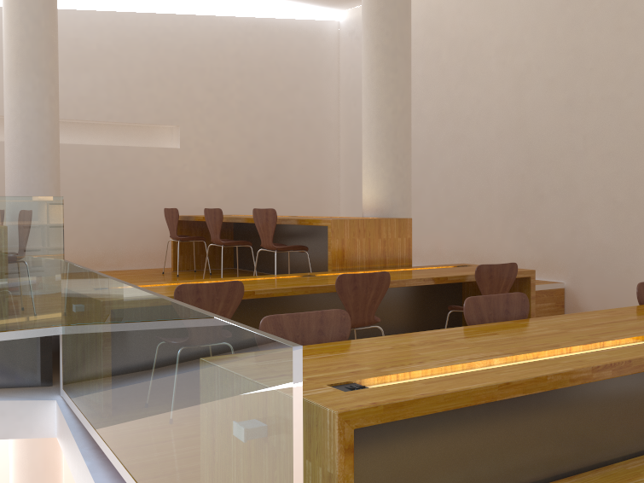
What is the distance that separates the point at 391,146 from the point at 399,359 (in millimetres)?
4175

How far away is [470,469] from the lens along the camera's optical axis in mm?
2036

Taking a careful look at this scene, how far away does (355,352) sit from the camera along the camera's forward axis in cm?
249

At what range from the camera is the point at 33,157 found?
6067 mm

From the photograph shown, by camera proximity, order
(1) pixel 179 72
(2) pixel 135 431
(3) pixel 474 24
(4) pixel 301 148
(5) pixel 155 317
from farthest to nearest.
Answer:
(4) pixel 301 148 → (1) pixel 179 72 → (3) pixel 474 24 → (2) pixel 135 431 → (5) pixel 155 317

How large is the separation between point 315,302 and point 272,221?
799 millimetres

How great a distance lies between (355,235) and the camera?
5658 millimetres

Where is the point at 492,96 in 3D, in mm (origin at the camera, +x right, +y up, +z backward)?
(1716, 1456, -7591)

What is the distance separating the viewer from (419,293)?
5.94 meters

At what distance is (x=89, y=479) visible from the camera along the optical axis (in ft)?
11.8

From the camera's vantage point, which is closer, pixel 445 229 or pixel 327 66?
pixel 445 229

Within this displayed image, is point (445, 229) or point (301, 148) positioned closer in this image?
point (445, 229)

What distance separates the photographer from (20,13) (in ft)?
19.7

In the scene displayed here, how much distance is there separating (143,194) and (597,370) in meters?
6.92

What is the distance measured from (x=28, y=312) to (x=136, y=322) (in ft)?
5.73

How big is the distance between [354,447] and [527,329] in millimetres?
1324

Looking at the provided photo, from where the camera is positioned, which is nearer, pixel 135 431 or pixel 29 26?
pixel 135 431

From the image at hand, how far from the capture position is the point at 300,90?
31.4ft

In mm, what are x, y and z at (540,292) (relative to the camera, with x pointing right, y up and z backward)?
(1938, -450, -6735)

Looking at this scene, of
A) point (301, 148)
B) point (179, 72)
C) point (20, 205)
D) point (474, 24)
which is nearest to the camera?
point (20, 205)

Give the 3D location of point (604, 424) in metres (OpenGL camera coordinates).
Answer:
(0.86, -0.56, -2.33)

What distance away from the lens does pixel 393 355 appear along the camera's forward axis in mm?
2442

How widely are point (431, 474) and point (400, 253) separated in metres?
3.98
